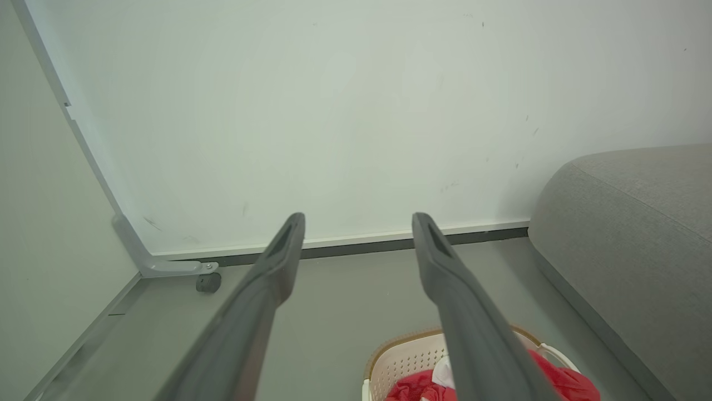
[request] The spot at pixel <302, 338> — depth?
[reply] It's roughly 0.591 metres from the lens.
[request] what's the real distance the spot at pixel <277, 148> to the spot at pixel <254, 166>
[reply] Close to 0.073 metres.
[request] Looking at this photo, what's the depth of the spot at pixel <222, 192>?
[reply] It's roughly 0.679 metres from the lens.
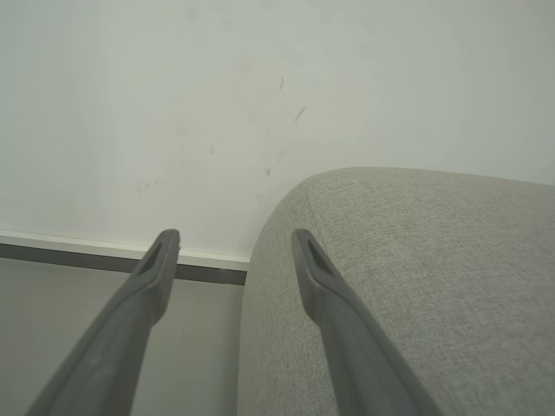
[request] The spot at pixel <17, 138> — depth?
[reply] It's roughly 0.373 metres from the lens.
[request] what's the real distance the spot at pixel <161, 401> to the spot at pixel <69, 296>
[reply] Close to 0.252 metres.
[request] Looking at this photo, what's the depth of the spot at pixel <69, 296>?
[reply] It's roughly 0.433 metres from the lens.
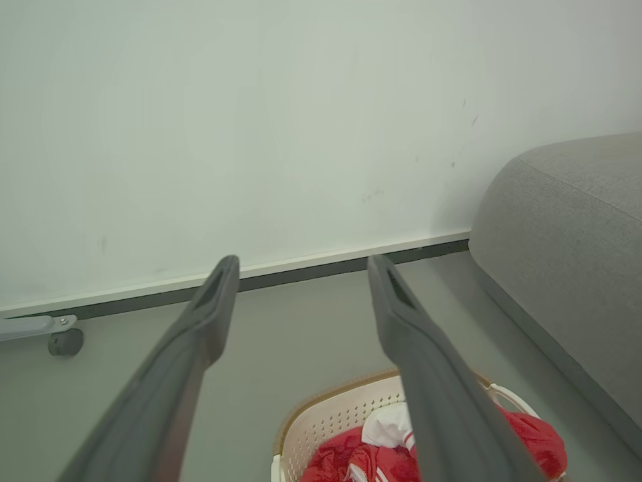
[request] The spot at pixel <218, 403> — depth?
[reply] It's roughly 0.531 metres from the lens.
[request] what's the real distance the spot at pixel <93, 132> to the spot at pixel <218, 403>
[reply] Close to 0.501 metres.
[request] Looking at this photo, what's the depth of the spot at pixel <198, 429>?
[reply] It's roughly 0.492 metres from the lens.
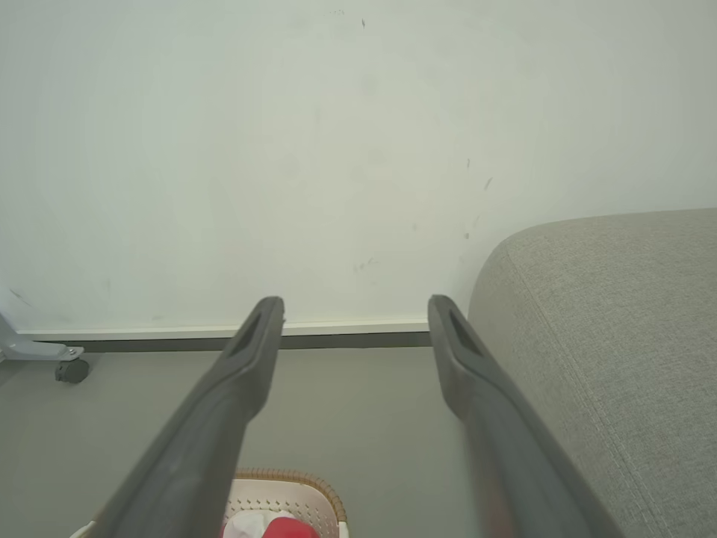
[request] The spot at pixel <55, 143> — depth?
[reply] It's roughly 0.636 metres from the lens.
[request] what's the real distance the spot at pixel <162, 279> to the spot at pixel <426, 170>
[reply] Close to 0.562 metres.
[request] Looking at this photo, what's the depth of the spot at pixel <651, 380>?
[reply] It's roughly 0.230 metres from the lens.
